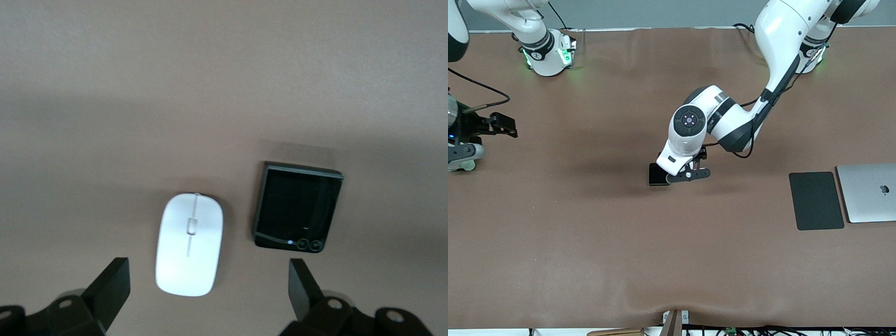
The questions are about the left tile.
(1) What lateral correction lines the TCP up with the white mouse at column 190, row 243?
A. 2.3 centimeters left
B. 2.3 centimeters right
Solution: A
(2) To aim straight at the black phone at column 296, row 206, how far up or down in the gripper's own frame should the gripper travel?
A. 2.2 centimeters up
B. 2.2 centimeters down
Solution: A
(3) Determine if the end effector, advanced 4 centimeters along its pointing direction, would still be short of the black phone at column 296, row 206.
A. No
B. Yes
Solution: B
